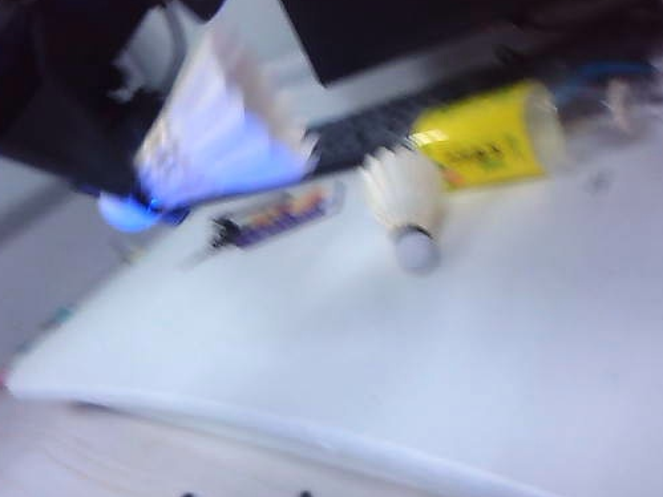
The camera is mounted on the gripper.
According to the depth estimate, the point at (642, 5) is 509 mm from the camera.
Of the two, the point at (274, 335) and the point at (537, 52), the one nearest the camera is the point at (274, 335).
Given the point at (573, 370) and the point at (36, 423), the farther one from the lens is the point at (36, 423).
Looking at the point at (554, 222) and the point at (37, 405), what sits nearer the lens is the point at (554, 222).
